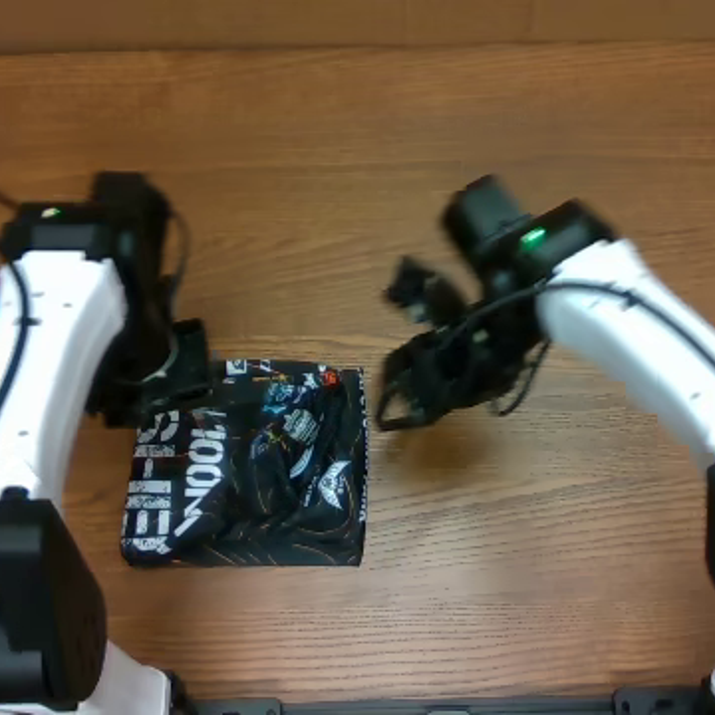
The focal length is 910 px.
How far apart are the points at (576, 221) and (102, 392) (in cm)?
38.8
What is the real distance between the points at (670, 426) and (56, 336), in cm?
35.5
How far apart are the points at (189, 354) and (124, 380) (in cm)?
5.9
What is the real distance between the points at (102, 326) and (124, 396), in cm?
17.2
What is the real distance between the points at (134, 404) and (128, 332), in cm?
9.1
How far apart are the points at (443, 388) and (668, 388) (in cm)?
23.8
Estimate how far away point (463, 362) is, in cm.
72.9
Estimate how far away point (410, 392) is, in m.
0.732
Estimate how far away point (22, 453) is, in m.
0.453
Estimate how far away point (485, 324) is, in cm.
71.6
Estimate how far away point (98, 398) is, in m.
0.713
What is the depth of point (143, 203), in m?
0.676
